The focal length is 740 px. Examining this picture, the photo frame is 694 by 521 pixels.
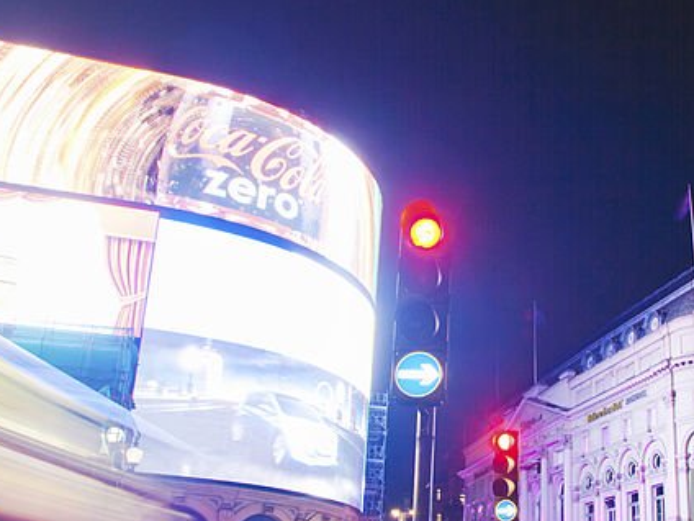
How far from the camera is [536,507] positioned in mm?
60409

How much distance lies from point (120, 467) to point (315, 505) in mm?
30734

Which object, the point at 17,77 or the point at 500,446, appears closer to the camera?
the point at 500,446

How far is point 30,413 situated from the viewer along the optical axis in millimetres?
11327

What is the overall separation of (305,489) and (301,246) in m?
12.4

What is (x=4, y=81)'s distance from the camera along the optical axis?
133 feet

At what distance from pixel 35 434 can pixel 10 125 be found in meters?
31.1

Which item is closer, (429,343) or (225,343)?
(429,343)

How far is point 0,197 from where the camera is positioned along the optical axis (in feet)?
127

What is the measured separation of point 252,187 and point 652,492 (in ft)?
102

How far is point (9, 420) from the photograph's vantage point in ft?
35.1

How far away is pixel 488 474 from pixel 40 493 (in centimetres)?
6796

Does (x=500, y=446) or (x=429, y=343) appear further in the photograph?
(x=500, y=446)

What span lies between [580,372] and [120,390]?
3797cm

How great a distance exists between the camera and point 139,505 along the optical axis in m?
16.4

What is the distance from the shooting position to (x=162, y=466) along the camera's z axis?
35238 mm

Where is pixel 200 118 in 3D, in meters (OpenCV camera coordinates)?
(-6.73, -6.72, 41.86)

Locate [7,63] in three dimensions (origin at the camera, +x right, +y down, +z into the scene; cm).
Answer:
(-1475, -853, 4082)

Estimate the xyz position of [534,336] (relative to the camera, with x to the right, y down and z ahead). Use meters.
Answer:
(15.72, 6.37, 60.52)

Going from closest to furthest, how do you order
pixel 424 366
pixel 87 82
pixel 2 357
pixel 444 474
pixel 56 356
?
pixel 424 366 → pixel 2 357 → pixel 444 474 → pixel 56 356 → pixel 87 82

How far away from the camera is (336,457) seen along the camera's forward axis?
3861 cm

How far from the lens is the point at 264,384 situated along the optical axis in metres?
36.3

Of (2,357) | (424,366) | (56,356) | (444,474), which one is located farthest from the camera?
(56,356)
